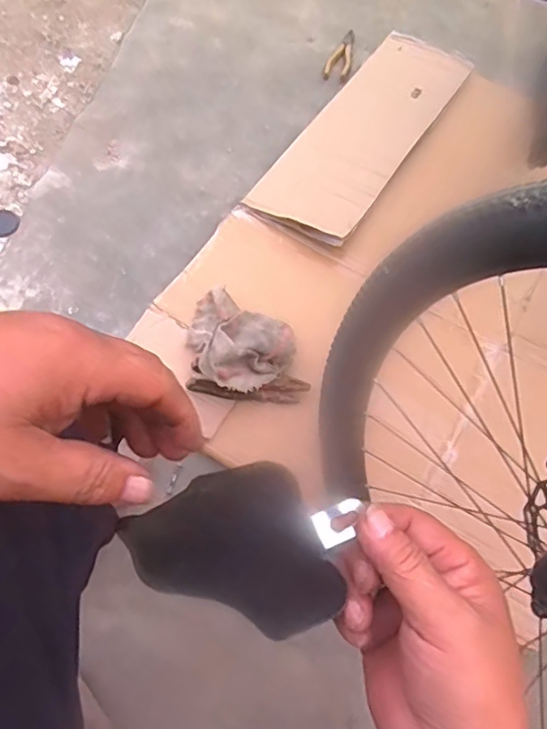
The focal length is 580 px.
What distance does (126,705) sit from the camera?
0.709 m

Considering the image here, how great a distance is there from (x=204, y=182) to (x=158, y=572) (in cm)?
77.9

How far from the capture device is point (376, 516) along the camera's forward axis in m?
0.279

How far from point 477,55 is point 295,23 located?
38.9 cm

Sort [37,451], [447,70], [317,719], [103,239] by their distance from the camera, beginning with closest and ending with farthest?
[37,451], [317,719], [103,239], [447,70]

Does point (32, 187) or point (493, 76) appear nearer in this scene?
point (32, 187)

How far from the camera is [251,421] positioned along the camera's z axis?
0.855m

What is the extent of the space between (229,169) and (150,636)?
2.559ft

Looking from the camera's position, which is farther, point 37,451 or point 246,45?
point 246,45

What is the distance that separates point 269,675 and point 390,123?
0.926m

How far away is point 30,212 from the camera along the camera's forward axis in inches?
40.50

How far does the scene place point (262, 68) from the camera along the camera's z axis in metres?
1.182

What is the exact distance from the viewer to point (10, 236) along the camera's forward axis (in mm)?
1010

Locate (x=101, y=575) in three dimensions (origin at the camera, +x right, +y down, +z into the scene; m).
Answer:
(-0.218, 0.267, 0.733)

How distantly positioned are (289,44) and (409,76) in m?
0.271

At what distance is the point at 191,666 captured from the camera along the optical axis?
72.1 centimetres

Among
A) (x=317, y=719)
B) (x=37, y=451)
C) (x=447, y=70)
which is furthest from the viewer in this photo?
(x=447, y=70)

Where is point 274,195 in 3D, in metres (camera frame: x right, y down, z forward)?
(0.002, -0.293, 1.002)

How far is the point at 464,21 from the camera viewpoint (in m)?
1.263

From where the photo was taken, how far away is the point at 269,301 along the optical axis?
1002 millimetres

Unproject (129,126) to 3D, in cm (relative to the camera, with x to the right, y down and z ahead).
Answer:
(-27.4, -45.3, 110.3)

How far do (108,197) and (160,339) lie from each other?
0.340 metres

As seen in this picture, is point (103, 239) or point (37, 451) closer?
point (37, 451)
